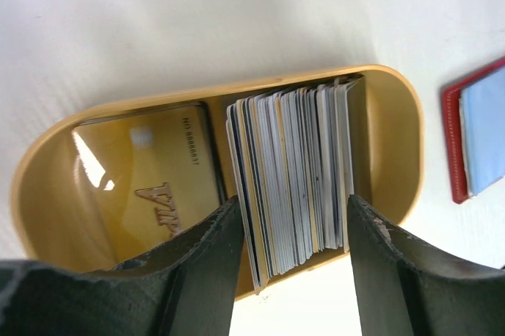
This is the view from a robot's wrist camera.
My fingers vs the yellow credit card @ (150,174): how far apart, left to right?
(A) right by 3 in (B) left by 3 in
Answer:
(B)
